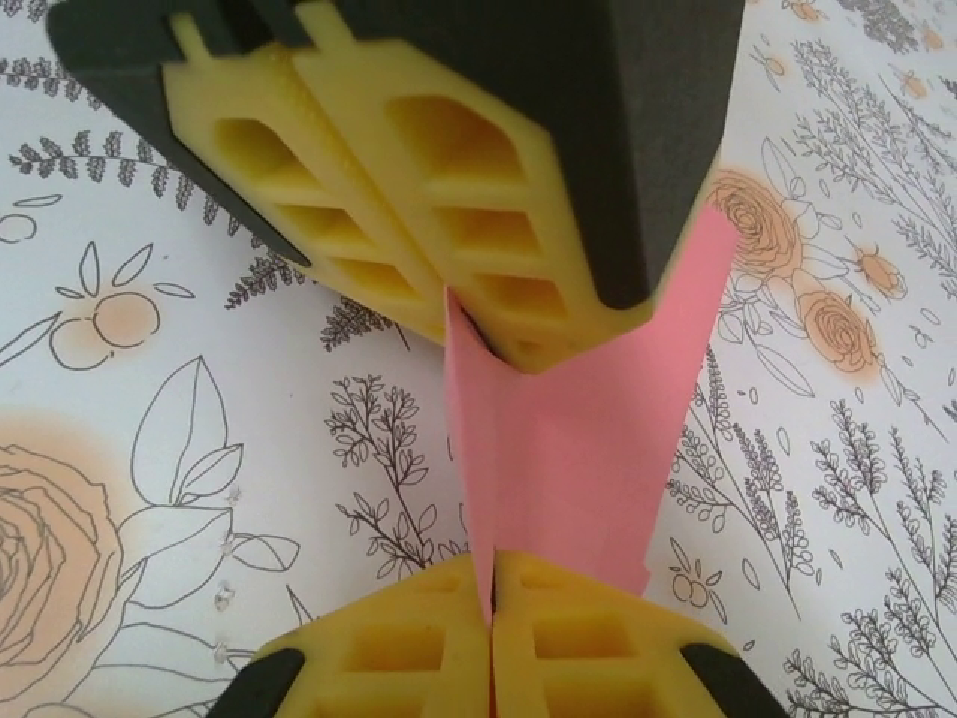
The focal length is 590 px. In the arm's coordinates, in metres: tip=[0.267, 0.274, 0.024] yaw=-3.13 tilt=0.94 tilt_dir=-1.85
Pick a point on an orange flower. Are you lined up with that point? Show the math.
Orange flower: pixel (769, 250)
Going straight down, the gripper lands at: (463, 587)
Error right in the picture: about 0.096 m
Error up in the picture: about 0.096 m
Picture right, in the arm's axes = (cos(yaw), sin(yaw)) = (cos(-3.13), sin(-3.13)) = (-1.000, -0.012)
Picture up, in the arm's axes = (-sin(yaw), cos(yaw)) = (0.012, -1.000)
Move = error right * picture right + error up * picture up = 0.096 * (-1.000, -0.012) + 0.096 * (0.012, -1.000) = (-0.095, -0.097) m
New position = tip + move = (0.267, 0.274) + (-0.095, -0.097) = (0.172, 0.177) m
Length of the move = sqrt((-0.095)^2 + (-0.097)^2) = 0.136 m
Lined up (within 0.02 m)? 0.136 >= 0.02, so no
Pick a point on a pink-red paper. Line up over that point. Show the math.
Pink-red paper: pixel (562, 449)
Going straight down, the gripper lands at: (463, 587)
Error right in the picture: about 0.020 m
Error up in the picture: about 0.027 m
Picture right, in the arm's axes = (cos(yaw), sin(yaw)) = (cos(-3.13), sin(-3.13)) = (-1.000, -0.012)
Picture up, in the arm's axes = (-sin(yaw), cos(yaw)) = (0.012, -1.000)
Move = error right * picture right + error up * picture up = 0.020 * (-1.000, -0.012) + 0.027 * (0.012, -1.000) = (-0.020, -0.027) m
New position = tip + move = (0.267, 0.274) + (-0.020, -0.027) = (0.247, 0.247) m
Length of the move = sqrt((-0.020)^2 + (-0.027)^2) = 0.034 m
Lined up already (within 0.02 m)? 0.034 >= 0.02, so no
